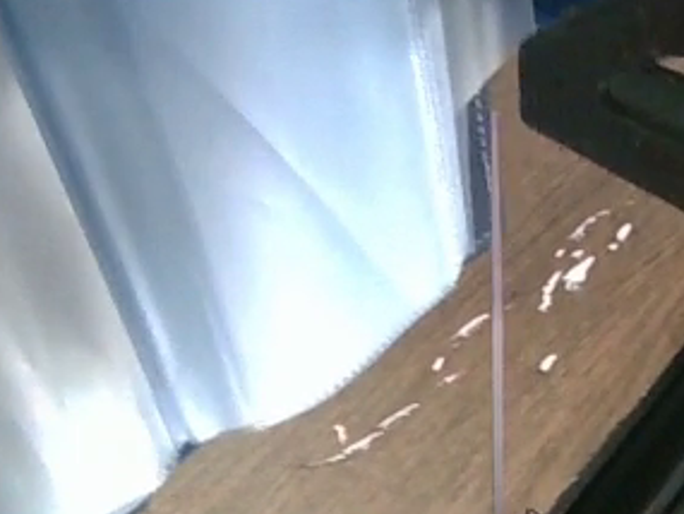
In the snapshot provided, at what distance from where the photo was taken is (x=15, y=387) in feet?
0.448

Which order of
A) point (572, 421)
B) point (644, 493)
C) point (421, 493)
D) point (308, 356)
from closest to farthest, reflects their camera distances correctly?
point (308, 356)
point (421, 493)
point (572, 421)
point (644, 493)

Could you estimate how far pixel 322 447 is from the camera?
196 mm

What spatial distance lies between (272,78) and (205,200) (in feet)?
0.071

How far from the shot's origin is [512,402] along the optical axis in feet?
0.777

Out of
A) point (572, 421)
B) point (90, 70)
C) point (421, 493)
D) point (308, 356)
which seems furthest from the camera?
point (572, 421)

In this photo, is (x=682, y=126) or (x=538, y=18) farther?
(x=538, y=18)

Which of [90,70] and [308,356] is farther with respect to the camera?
[308,356]

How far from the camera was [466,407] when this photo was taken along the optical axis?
0.734ft

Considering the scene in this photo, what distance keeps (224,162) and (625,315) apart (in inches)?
6.02

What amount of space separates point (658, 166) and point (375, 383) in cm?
8.5

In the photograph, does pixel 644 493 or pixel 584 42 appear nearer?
pixel 584 42

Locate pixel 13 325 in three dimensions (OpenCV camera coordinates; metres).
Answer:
(-0.043, 0.009, 0.134)

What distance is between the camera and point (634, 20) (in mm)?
134

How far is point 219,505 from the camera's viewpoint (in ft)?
0.599

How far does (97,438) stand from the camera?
14.9 cm

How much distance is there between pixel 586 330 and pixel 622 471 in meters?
0.071

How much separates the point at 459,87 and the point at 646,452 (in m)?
0.173

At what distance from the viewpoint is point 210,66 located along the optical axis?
14.2 centimetres

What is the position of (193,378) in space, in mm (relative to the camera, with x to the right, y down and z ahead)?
(-24, 20, 160)

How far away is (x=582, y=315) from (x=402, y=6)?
0.117 meters

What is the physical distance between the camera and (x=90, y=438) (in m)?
0.148

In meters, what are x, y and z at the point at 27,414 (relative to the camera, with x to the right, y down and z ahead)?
(-0.043, 0.022, 0.139)
